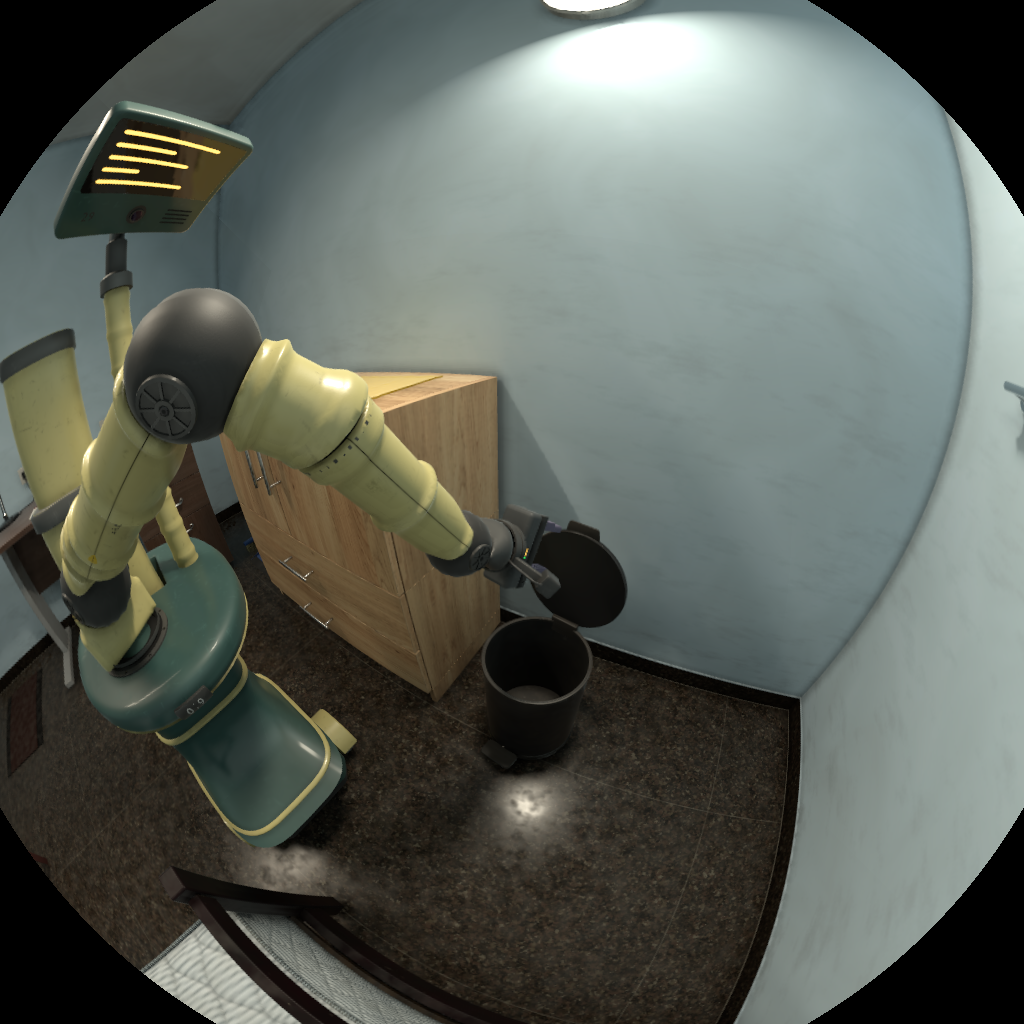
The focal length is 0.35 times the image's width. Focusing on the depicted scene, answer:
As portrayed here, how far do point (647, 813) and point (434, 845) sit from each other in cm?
54.6

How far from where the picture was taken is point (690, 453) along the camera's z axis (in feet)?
2.31

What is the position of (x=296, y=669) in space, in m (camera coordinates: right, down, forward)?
(-0.760, 0.556, 1.013)

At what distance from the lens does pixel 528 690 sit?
99.2cm

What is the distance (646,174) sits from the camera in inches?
17.75

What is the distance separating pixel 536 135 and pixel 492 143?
11.6 cm

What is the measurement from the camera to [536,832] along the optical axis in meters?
0.63

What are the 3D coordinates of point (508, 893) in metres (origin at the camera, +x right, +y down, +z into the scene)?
(-0.008, 0.879, 0.480)

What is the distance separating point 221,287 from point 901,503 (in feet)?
9.92

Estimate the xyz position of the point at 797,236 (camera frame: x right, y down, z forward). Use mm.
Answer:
(545, -526, 373)

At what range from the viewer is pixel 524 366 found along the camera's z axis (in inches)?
31.42

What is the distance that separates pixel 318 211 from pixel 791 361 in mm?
1496

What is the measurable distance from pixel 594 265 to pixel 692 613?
2.966 feet

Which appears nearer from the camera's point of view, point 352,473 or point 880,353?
point 352,473

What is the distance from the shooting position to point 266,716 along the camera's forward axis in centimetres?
54.6

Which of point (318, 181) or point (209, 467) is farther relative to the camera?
point (209, 467)

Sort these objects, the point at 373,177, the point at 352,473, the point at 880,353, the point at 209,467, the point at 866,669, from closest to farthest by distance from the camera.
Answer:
the point at 352,473 → the point at 880,353 → the point at 866,669 → the point at 373,177 → the point at 209,467

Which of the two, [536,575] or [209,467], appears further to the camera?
[209,467]

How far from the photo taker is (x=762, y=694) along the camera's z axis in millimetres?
857

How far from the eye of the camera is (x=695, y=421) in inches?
26.30

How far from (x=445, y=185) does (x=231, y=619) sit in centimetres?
104.1

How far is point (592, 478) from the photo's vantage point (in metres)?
0.85

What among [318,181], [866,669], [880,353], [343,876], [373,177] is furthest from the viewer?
[318,181]
